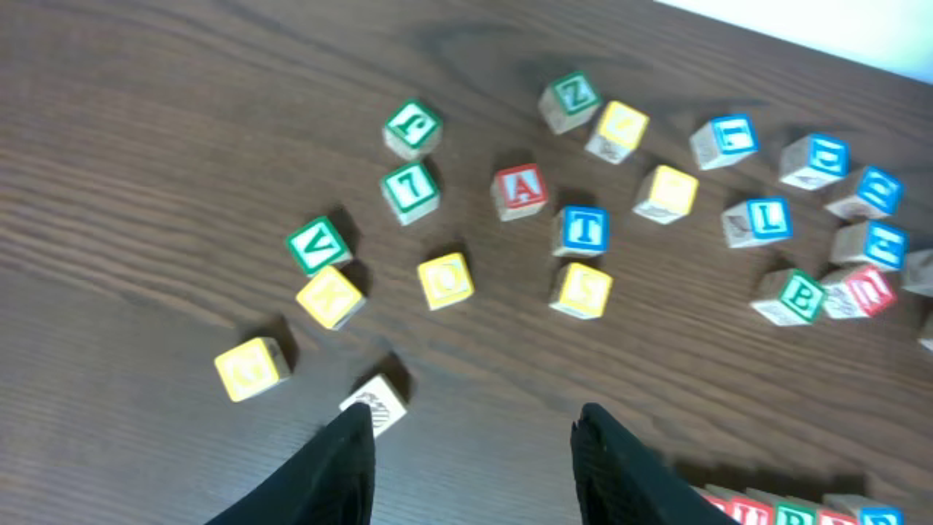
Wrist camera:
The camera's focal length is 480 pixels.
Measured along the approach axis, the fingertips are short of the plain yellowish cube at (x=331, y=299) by 190 mm.
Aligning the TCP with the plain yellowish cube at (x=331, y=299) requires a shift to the left.
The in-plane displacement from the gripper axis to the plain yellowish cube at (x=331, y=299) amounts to 88 mm to the left and 82 mm down.
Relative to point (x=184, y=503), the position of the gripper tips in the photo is higher.
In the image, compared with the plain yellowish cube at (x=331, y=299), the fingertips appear lower.
